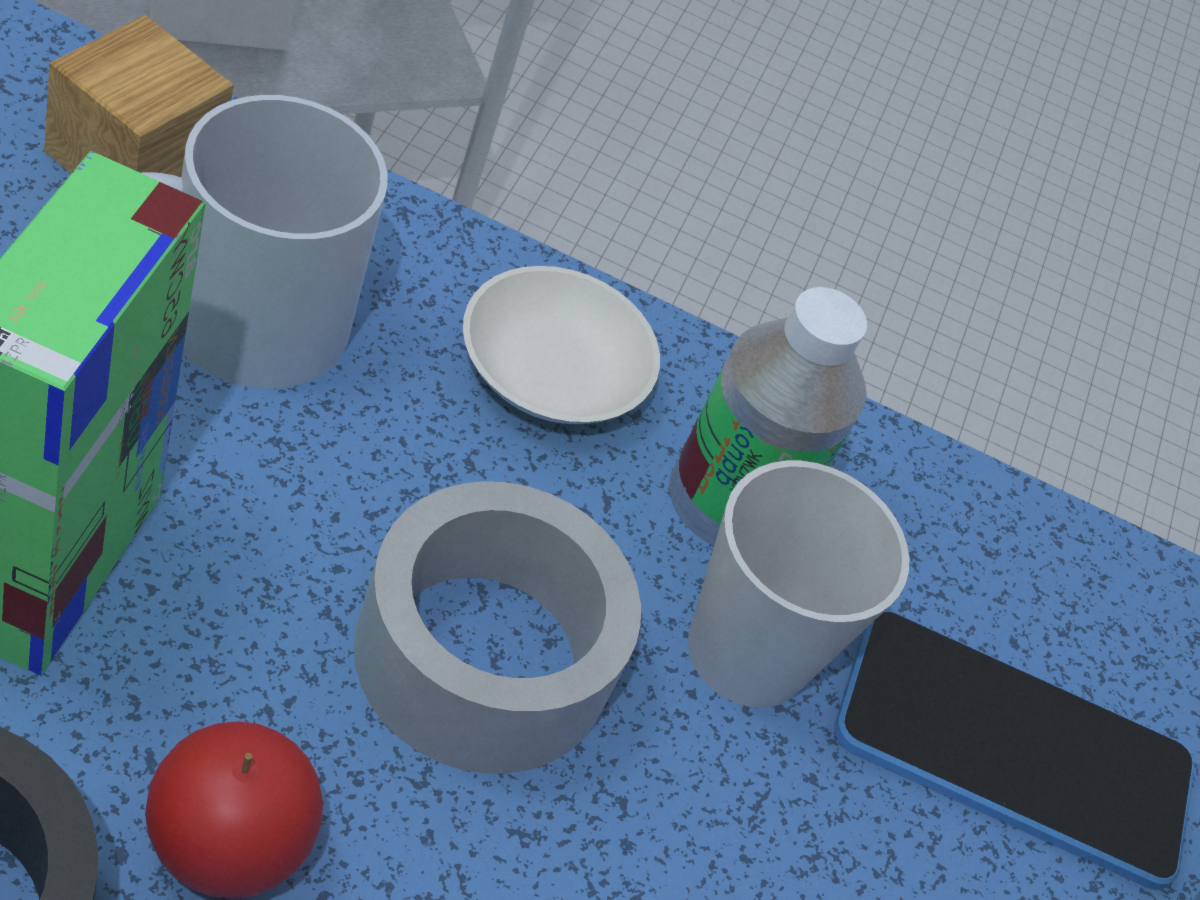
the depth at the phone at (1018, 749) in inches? approx. 31.3 in
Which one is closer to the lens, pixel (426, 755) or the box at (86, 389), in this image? the box at (86, 389)
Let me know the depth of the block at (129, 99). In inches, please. approx. 32.3 in
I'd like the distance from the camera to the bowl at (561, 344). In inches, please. approx. 34.3 in
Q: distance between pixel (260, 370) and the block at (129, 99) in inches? approx. 5.2 in
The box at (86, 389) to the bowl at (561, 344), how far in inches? approx. 12.1 in
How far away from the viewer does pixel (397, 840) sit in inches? approx. 27.7 in
